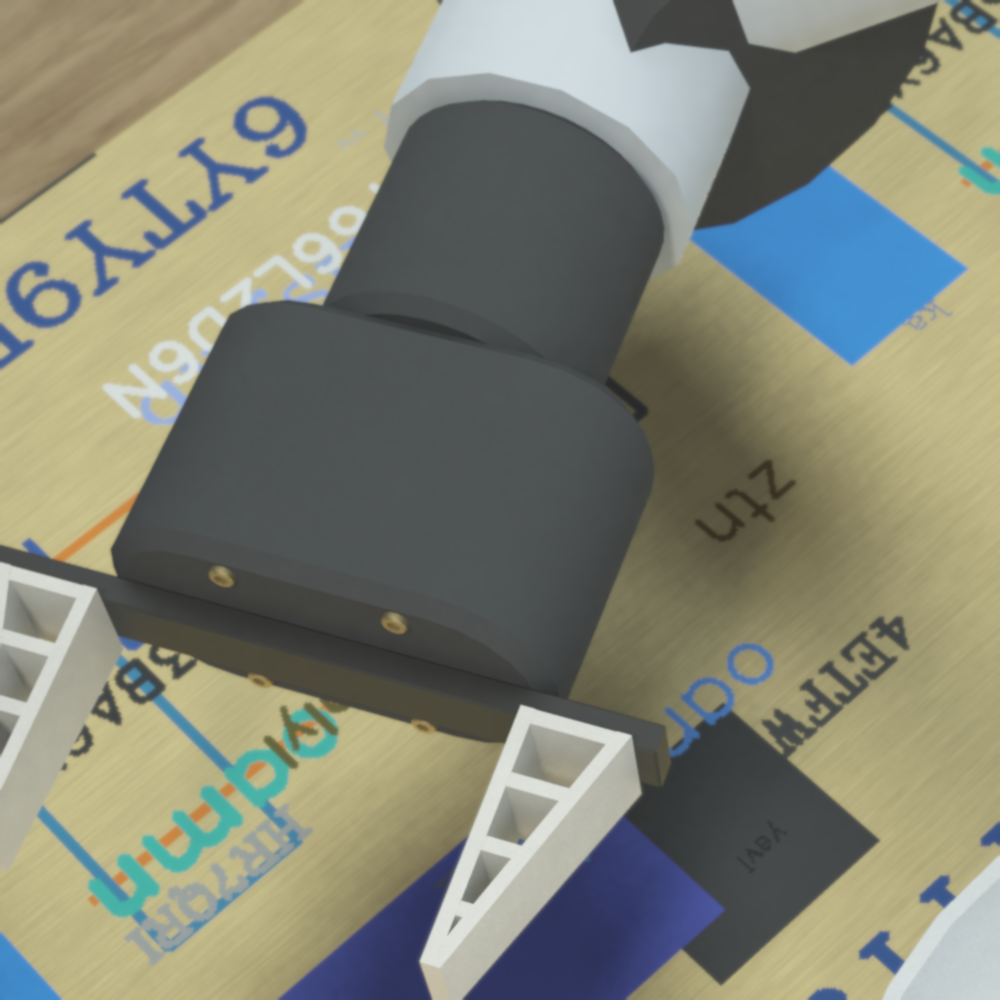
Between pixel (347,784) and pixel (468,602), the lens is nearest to pixel (468,602).
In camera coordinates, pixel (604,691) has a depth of twenty-six inches.
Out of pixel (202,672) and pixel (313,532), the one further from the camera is pixel (202,672).
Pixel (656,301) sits twenty-eight inches from the camera.
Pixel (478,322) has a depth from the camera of twenty-two inches.
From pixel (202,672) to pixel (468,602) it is six inches.
